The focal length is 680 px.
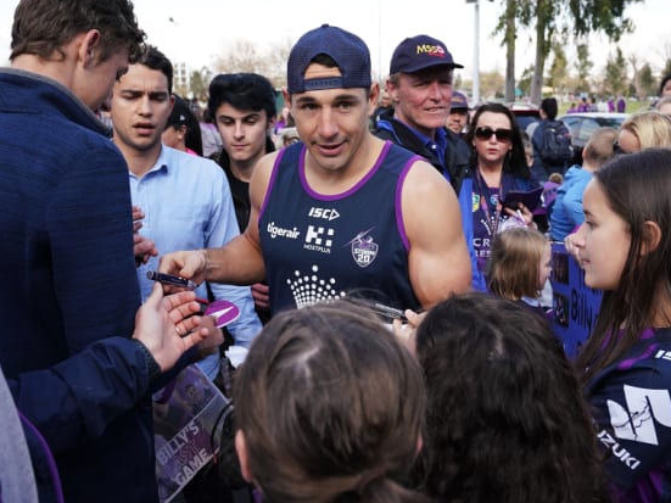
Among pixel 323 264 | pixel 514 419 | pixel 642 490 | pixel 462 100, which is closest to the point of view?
pixel 514 419

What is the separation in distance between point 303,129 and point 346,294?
2.14 ft

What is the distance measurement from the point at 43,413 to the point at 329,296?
3.84 ft

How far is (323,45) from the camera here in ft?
8.09

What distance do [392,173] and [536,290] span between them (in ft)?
6.09

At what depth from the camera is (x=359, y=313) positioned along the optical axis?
56.4 inches

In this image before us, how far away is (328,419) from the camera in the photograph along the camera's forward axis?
118 cm

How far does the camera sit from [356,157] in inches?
100

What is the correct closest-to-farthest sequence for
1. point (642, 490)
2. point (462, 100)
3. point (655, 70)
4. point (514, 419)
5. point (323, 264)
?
1. point (514, 419)
2. point (642, 490)
3. point (323, 264)
4. point (462, 100)
5. point (655, 70)

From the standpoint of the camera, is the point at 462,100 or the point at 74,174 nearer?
the point at 74,174

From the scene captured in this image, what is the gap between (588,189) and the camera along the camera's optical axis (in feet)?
7.13

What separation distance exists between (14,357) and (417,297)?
1.32 metres

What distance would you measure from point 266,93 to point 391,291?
8.46 feet

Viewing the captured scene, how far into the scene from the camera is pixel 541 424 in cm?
146

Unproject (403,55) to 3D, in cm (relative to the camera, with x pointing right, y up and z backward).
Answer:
(44, 125, -433)

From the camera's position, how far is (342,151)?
2.51m

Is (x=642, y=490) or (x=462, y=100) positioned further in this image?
(x=462, y=100)

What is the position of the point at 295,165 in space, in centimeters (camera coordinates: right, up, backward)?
(-16, 35, -272)

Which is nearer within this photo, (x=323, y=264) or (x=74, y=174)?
(x=74, y=174)

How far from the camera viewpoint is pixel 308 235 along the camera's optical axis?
2.52 meters

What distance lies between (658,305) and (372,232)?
0.95 metres

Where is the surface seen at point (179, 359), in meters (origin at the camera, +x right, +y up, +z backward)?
(-0.43, -0.30, -1.87)

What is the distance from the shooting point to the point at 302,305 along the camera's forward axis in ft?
8.37
